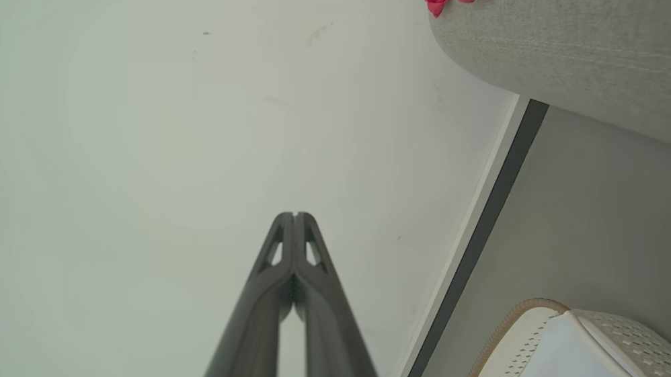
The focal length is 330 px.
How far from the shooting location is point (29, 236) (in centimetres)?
53.4

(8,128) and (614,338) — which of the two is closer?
(614,338)

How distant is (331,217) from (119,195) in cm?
38.9

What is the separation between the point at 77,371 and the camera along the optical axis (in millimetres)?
681

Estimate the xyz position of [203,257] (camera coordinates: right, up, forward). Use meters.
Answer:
(-0.265, -0.136, 0.619)

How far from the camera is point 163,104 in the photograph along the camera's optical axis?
19.44 inches

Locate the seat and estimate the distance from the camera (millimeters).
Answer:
(575, 21), 200 millimeters

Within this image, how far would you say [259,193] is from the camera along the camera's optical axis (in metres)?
0.58

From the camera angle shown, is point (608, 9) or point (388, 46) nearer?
point (608, 9)

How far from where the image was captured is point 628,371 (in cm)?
31.0

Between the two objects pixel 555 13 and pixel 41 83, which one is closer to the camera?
pixel 555 13

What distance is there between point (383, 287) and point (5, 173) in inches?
29.64

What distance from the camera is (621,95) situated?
0.20 m

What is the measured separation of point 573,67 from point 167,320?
77.9cm

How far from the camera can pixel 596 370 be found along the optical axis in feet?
1.34

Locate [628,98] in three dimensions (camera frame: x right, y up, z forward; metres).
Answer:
(0.166, 0.051, 0.198)

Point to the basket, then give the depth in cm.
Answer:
[643, 344], 36.8 cm

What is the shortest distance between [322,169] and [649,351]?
1.569 feet

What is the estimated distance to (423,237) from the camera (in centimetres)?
68.7
